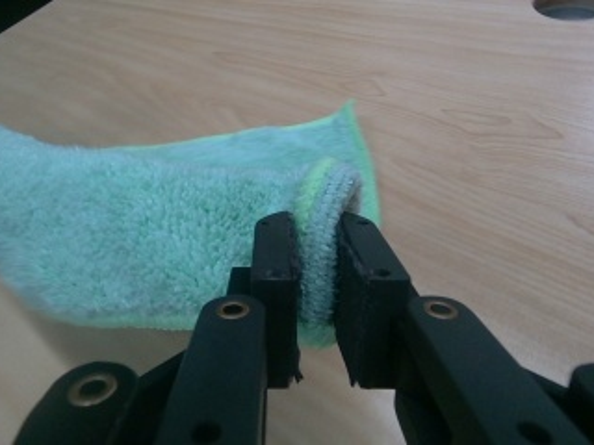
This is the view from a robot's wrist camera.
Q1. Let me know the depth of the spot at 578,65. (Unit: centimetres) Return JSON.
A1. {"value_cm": 24.1}

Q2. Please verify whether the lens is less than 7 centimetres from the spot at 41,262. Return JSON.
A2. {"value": false}

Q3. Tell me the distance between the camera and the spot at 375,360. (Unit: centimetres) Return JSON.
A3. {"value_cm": 7.7}

